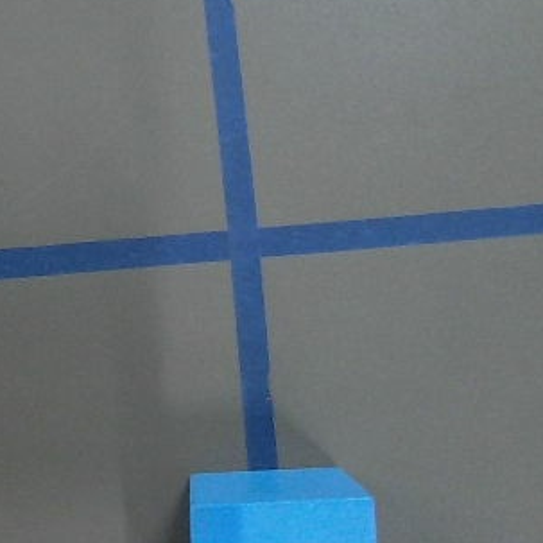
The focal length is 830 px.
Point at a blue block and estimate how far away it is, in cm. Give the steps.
Position in the image: (316, 508)
Edges: (190, 500), (375, 520)
Apparent size = sqrt((375 - 190)^2 + (520 - 500)^2) = 186 px
True size ≈ 4.9 cm
Distance = focal length * true size / apparent size = 830 * 4.9 / 186 = 21.9 cm
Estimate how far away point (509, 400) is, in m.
0.271
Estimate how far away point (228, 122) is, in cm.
27.9
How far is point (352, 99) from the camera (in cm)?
28.0
